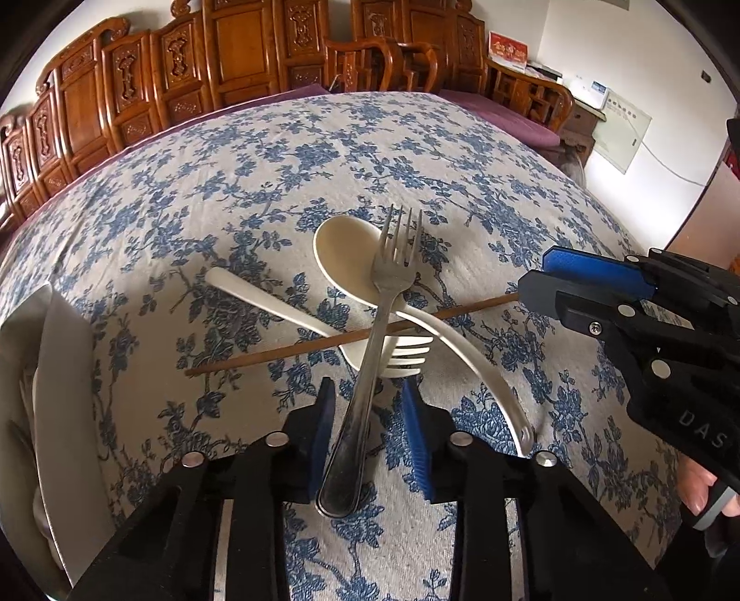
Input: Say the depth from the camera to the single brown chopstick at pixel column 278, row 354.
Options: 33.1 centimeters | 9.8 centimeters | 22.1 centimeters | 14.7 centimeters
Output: 14.7 centimeters
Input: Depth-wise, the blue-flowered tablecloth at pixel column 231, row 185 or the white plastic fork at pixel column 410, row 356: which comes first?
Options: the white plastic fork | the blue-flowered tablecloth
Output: the white plastic fork
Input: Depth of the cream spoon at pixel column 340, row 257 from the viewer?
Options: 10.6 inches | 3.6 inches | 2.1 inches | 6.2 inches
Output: 6.2 inches
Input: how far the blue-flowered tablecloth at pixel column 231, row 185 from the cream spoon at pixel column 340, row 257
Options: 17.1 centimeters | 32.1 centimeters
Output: 17.1 centimeters
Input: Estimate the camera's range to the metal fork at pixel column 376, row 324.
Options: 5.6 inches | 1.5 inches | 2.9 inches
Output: 5.6 inches
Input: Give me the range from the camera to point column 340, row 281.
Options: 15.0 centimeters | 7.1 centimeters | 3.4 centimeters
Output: 15.0 centimeters
